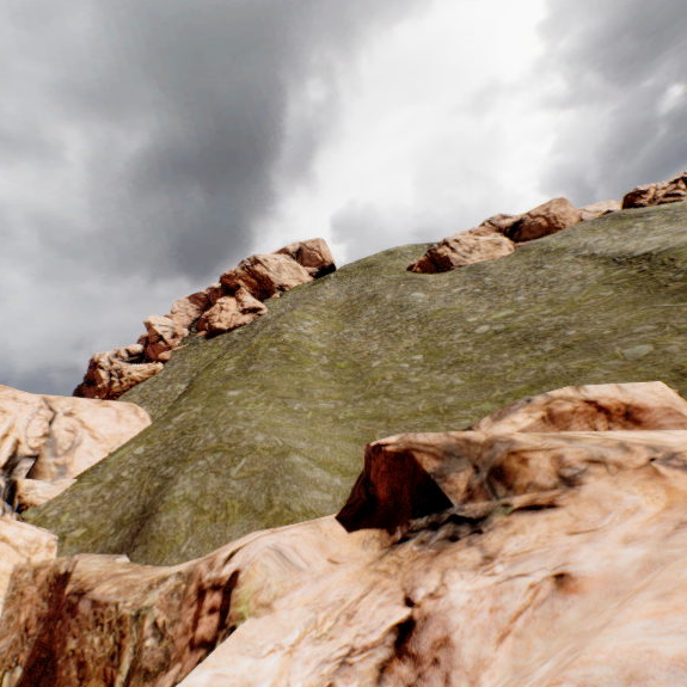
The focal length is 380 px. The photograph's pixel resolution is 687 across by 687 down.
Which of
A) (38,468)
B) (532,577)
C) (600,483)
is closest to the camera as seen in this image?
(532,577)

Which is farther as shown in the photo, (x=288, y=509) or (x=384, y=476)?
(x=288, y=509)

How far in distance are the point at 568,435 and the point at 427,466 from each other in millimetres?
3933

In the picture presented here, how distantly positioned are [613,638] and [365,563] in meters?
8.28

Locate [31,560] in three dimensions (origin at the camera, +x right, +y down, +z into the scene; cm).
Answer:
(-1302, 905, 1578)

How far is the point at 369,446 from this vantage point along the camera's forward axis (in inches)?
522

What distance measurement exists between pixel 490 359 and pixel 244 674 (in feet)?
74.3

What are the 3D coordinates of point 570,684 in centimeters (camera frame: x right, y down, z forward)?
(150, 225, 265)

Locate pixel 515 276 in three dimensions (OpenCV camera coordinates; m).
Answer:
(18.25, -7.17, 41.17)

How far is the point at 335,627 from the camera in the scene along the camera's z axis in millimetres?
7592

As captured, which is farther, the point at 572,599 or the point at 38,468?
the point at 38,468

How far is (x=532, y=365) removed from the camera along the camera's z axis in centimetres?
2227

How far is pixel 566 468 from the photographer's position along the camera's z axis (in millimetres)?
8829

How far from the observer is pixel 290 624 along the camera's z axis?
26.3 ft

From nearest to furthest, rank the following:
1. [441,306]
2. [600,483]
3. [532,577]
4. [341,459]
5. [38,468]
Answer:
1. [532,577]
2. [600,483]
3. [341,459]
4. [38,468]
5. [441,306]

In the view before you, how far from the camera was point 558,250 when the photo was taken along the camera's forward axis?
43.0m

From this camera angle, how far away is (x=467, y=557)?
7904 millimetres

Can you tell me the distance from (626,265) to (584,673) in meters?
33.6

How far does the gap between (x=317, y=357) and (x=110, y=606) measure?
25296 mm

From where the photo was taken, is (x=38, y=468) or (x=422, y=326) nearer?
(x=38, y=468)

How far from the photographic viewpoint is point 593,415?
12801 mm

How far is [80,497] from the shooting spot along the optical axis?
20.5m

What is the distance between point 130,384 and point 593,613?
66.8m
